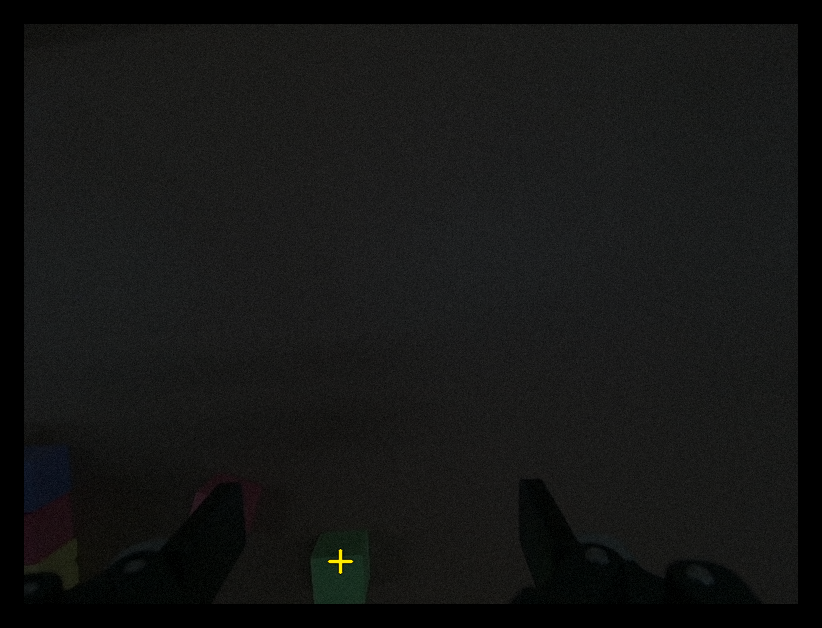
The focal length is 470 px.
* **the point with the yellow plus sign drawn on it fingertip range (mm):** 428
